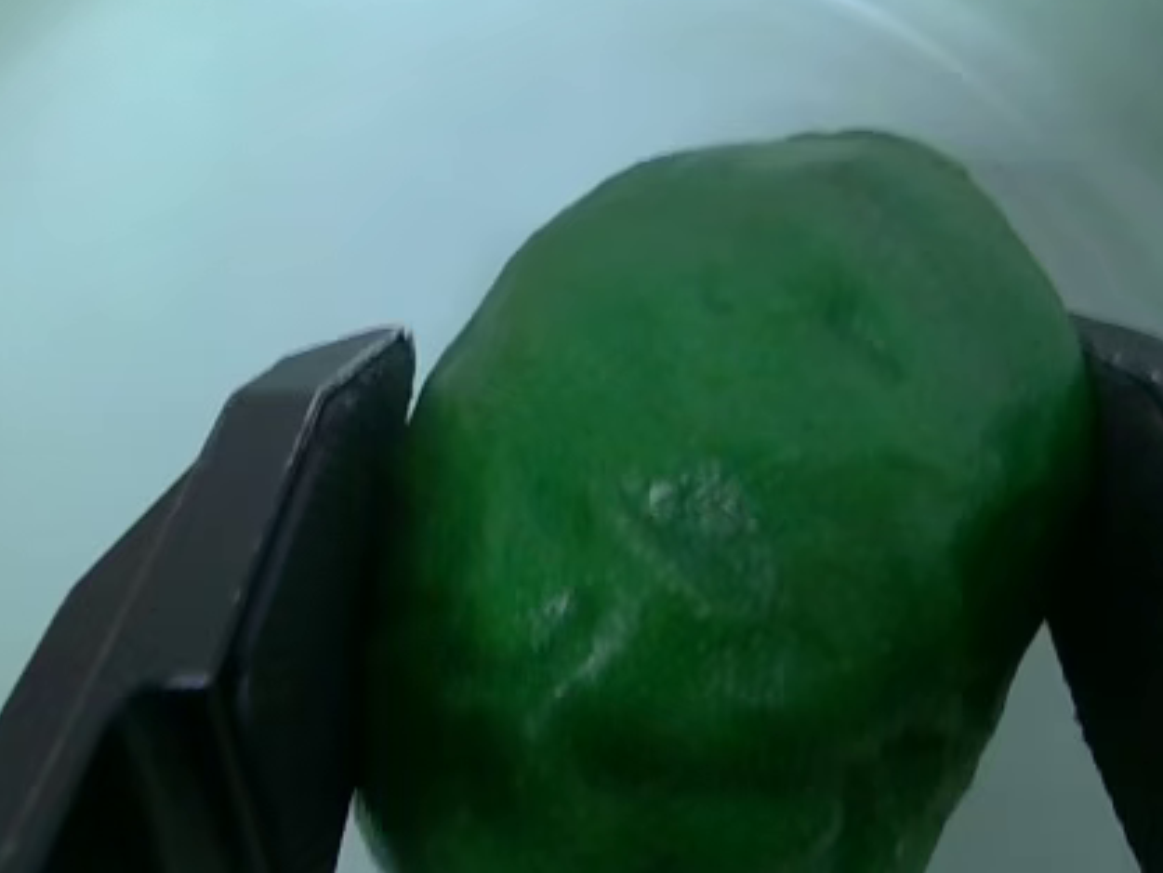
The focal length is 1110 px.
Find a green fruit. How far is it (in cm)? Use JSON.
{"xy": [734, 531], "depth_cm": 6.6}
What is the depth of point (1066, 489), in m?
0.078
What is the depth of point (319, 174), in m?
0.132
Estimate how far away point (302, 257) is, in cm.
12.8
